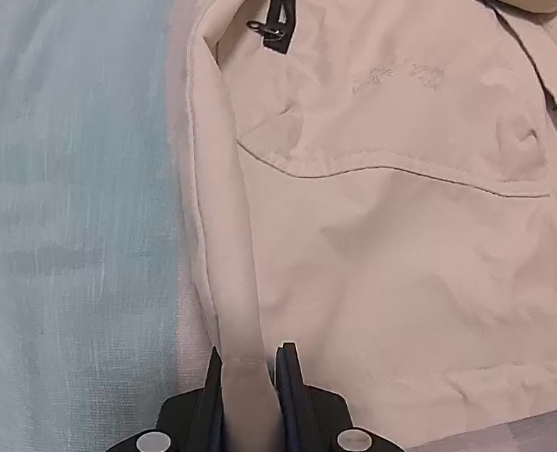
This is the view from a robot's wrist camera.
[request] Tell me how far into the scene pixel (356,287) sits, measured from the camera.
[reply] about 6 in
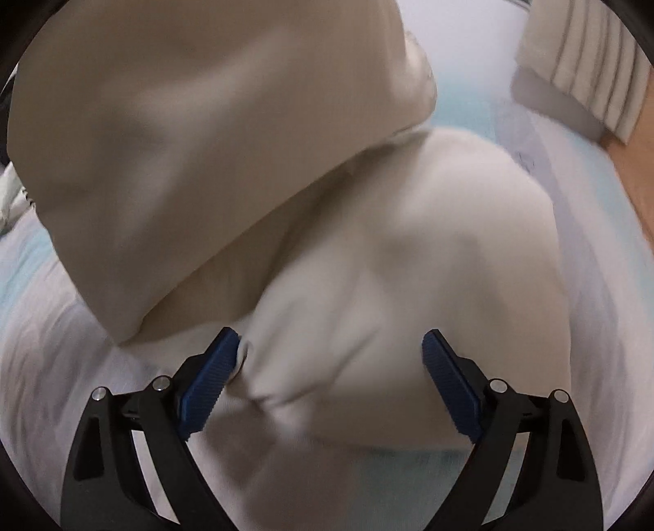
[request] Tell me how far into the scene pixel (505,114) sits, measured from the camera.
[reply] about 17 in
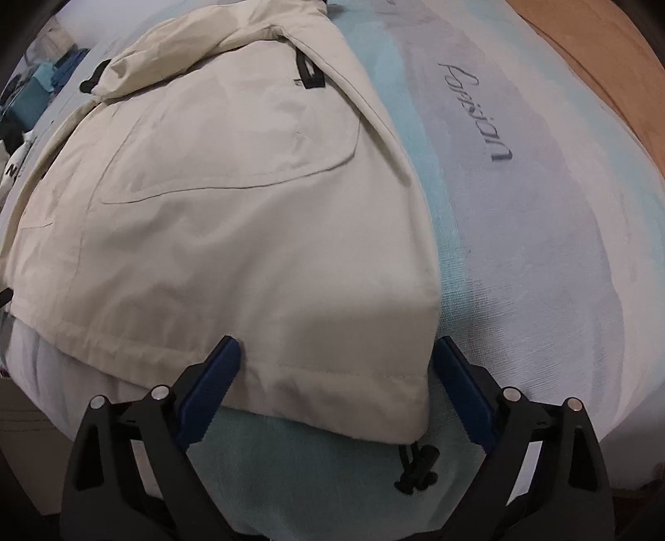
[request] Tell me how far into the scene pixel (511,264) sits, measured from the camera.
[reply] about 4 in
